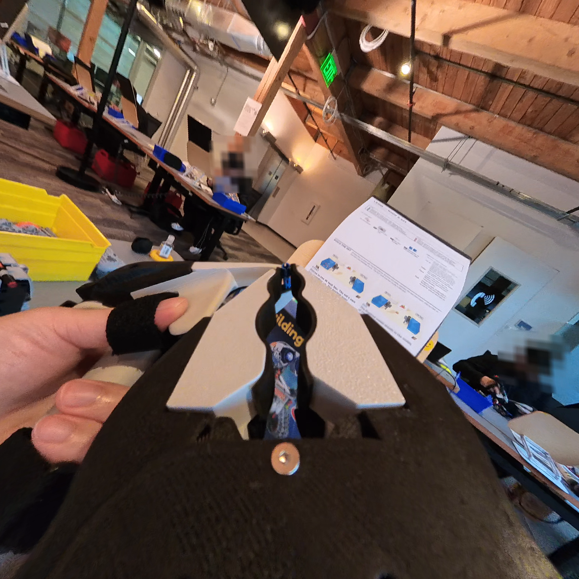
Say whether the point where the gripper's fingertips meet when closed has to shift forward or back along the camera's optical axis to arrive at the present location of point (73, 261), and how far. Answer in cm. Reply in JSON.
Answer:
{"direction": "forward", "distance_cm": 31.4}

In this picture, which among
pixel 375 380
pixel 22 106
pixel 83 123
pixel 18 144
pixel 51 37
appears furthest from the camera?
pixel 51 37

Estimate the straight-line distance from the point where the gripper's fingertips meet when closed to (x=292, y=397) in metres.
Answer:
0.31

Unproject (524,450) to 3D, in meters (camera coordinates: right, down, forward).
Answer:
(1.306, 0.893, 1.352)

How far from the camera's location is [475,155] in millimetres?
3778

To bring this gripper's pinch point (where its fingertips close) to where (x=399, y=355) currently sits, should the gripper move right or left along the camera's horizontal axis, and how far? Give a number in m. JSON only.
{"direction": "right", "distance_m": 0.037}

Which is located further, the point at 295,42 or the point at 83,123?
the point at 83,123

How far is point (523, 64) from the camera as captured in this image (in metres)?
2.15

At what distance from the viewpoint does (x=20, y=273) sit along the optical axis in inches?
12.09

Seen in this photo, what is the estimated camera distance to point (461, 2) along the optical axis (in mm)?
2266

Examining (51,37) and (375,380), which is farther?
(51,37)

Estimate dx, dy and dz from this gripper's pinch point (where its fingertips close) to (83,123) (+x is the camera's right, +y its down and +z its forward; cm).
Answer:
(-335.5, -269.0, 380.3)

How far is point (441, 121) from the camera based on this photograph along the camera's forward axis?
346.5 cm

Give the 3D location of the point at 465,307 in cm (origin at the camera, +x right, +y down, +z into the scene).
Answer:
(281.2, 28.2, 388.8)

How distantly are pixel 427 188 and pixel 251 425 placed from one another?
4810 mm

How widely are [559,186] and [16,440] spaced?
521.5cm

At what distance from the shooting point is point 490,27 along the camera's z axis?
7.158ft

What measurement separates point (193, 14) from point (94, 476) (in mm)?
6290

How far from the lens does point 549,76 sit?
6.889 feet

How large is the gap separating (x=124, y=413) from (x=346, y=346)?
0.07m

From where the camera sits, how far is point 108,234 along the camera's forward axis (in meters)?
2.20

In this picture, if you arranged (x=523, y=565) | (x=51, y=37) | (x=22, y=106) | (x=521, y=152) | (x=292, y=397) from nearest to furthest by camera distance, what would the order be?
(x=523, y=565), (x=292, y=397), (x=22, y=106), (x=521, y=152), (x=51, y=37)

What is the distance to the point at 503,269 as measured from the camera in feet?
12.04

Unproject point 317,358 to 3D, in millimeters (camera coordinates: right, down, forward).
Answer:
(9, 22, 78)

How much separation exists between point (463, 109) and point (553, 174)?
1.54 metres

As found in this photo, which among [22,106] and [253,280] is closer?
[253,280]

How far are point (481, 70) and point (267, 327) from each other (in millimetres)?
4234
